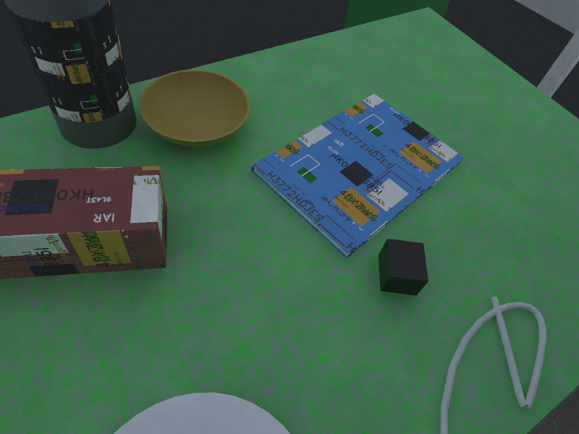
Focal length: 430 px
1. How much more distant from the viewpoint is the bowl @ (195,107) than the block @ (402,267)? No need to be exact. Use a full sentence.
Behind the block @ (402,267), at a greater camera distance, sits the bowl @ (195,107), by 5 in.
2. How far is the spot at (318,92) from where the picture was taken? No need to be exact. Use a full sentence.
The depth of the spot at (318,92) is 24 in.
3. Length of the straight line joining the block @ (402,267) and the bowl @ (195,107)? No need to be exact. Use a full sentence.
distance from the block @ (402,267) to the bowl @ (195,107) is roughly 13 in
